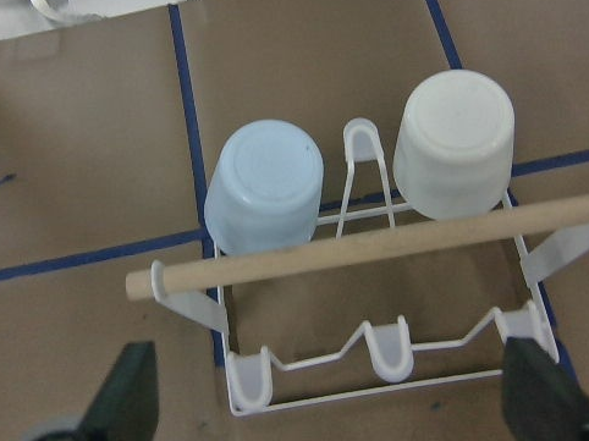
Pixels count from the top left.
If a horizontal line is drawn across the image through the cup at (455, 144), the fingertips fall below it.
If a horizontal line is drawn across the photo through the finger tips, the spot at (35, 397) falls below it.
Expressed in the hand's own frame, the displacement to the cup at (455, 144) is 9.0 cm to the right, 3.9 cm up and 18.7 cm forward.
